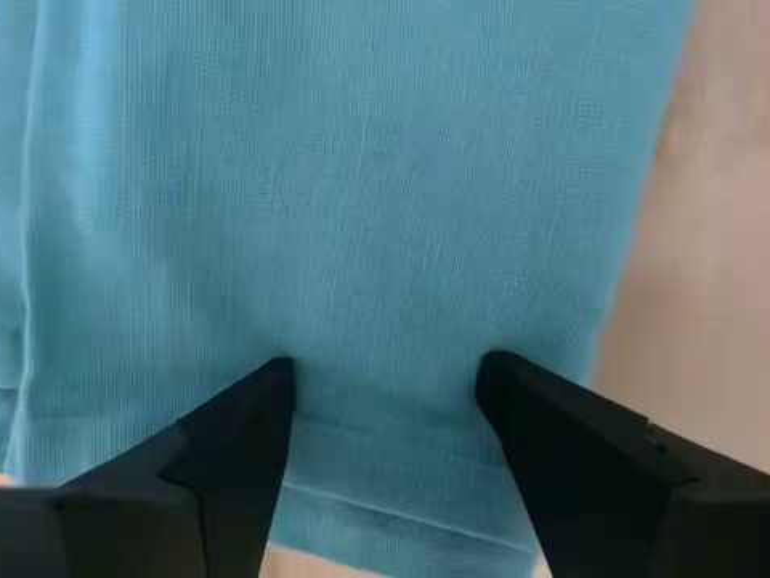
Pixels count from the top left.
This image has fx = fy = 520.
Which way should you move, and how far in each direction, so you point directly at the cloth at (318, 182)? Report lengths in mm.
17 to the left / 41 up
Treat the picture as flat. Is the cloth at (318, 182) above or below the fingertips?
above
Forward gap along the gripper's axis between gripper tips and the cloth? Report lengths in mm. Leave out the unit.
7
